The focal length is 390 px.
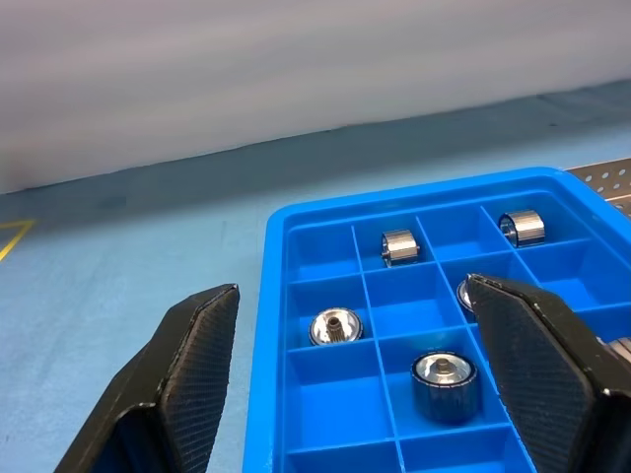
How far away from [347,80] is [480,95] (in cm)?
18.9

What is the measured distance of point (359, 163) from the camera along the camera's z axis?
0.466 meters

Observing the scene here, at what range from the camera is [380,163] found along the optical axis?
18.11 inches

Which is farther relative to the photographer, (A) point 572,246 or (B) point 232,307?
(A) point 572,246

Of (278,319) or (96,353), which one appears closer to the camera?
(278,319)

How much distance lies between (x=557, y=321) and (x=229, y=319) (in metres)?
0.070

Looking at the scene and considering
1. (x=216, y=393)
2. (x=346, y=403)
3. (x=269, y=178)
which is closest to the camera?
(x=216, y=393)

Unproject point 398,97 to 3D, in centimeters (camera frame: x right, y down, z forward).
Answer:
(11.4, -19.4, 53.0)

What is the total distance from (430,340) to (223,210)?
10.96 inches

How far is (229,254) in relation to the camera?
1.184ft

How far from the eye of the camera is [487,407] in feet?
0.636

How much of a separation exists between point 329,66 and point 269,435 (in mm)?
456

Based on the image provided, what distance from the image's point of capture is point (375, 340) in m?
0.217

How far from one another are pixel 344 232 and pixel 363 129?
27.6 centimetres

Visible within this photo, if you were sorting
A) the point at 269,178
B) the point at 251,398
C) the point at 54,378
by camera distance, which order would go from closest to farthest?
the point at 251,398 < the point at 54,378 < the point at 269,178

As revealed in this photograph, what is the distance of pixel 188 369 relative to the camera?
6.9 centimetres

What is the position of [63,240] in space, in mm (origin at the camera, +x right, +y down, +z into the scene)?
(-278, 3, 425)

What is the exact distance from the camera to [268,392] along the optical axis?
0.179 m

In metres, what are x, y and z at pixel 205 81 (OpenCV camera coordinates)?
(-0.141, -0.202, 0.497)

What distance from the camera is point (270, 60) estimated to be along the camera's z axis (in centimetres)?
49.0

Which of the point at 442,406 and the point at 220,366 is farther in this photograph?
the point at 442,406

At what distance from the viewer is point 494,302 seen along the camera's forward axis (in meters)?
0.090

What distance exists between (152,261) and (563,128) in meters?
0.485
